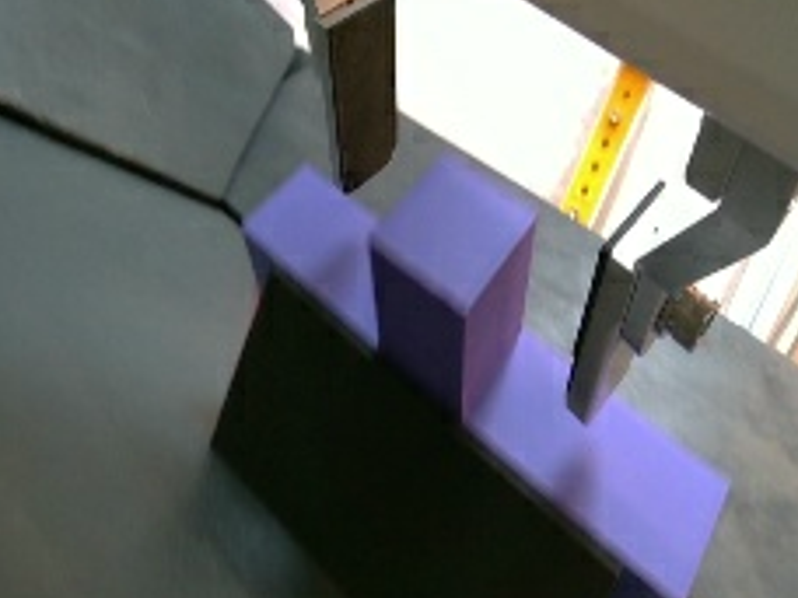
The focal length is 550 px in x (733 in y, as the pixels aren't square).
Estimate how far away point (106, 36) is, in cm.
39.9
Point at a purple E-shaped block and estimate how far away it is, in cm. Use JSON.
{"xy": [453, 264], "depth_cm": 12.7}
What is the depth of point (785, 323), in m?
0.49
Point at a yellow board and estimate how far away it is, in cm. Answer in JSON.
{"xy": [628, 92], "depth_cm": 53.6}
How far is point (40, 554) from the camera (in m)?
0.11
